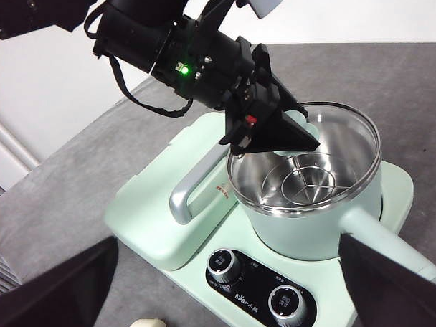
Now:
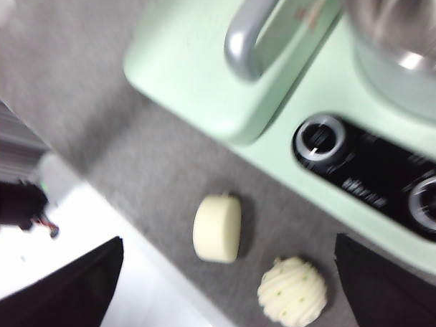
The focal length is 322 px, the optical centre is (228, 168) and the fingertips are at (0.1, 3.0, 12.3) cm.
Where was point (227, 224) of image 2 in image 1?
out of view
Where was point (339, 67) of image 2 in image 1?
[241, 222]
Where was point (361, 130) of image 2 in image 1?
[249, 259]
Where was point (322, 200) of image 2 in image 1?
[221, 311]
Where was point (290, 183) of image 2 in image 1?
[200, 298]
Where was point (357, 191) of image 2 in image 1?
[242, 302]
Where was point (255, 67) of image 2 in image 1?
[188, 215]
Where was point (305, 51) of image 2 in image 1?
[221, 210]
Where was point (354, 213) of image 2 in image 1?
[239, 319]
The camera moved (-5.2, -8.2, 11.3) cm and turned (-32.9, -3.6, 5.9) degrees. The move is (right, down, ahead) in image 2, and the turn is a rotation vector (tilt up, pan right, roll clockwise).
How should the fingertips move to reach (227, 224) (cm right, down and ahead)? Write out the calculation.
Match in image 1: out of view, so can't triangulate
Estimated depth ≈ 29.9 cm
Right of the camera = (x - centre x) * depth / focal length = (227 - 228) * 29.9 / 322 = -0.1 cm
Down from the camera = (y - centre y) * depth / focal length = (224 - 168) * 29.9 / 322 = 5.2 cm
Offset = (right, down, depth) - fingertips = (-0.1, 5.2, 29.9) - (0.1, 3.0, 12.3) = (-0.2, 2.2, 17.6) cm
Would closing now pinch that exact spot? no
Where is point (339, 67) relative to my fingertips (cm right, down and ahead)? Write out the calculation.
Match in image 1: (241, 222)
Lens distortion: small
Corrected for the turn = (241, 222) rotated by (32.9, 3.6, -5.9) degrees = (259, 26)
Parallax in x = 259 - 339 = -80 px
Pixels from centre = 259 - 228 = 31 px
Depth = (focal length * move right - pixels from centre * move ahead) / parallax = (322 * (-5.2) - 31 * 11.3) / (-80) = (-1674.4 - 350.3) / (-80) = -2024.7 / (-80) = 25.3 cm
Right of the camera = (x - centre x) * depth / focal length = (339 - 228) * 25.3 / 322 = 8.7 cm
Down from the camera = (y - centre y) * depth / focal length = (67 - 168) * 25.3 / 322 = -7.9 cm
Offset = (right, down, depth) - fingertips = (8.7, -7.9, 25.3) - (0.1, 3.0, 12.3) = (8.6, -10.9, 13.0) cm
Would closing now pinch that exact spot? no
